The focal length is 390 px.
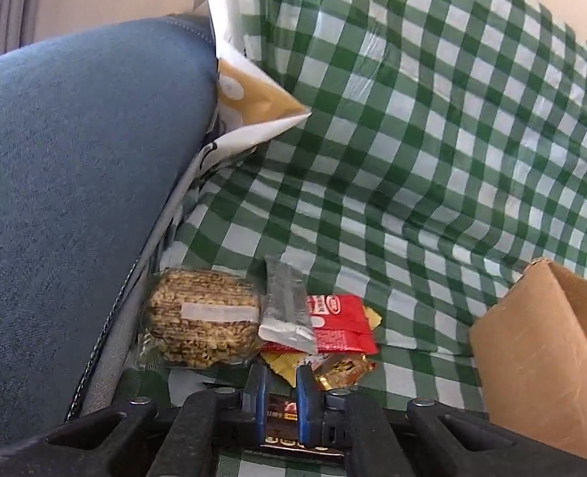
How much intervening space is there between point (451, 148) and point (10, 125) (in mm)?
498

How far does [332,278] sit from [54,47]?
0.330m

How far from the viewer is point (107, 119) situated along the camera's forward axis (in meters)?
0.205

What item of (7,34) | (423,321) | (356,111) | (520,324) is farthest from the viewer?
(7,34)

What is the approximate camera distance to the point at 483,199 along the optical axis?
1.702ft

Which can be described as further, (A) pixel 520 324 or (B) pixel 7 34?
(B) pixel 7 34

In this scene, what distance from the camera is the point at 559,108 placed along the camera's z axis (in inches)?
19.32

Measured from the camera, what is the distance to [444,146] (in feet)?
1.598

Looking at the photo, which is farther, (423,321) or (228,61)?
(423,321)

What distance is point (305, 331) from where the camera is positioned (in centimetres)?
24.8

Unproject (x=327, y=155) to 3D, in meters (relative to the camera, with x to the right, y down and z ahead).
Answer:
(0.044, -0.107, 0.494)

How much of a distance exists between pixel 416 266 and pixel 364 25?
30.9 cm

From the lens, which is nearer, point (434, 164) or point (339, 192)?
point (434, 164)

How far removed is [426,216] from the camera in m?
0.530

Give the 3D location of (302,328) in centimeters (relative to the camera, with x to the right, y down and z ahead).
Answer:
(0.6, 5.9, 24.9)

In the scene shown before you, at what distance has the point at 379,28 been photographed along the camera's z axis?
1.383 ft

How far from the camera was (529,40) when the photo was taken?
45.6 cm

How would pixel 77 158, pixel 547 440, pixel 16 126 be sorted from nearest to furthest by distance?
pixel 16 126 → pixel 77 158 → pixel 547 440

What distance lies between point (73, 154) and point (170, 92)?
0.492ft

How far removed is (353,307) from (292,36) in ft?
1.052

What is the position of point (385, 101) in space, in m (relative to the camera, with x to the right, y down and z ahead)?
(0.112, -0.170, 0.448)

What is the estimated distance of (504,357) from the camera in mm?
335

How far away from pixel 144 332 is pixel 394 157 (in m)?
0.370
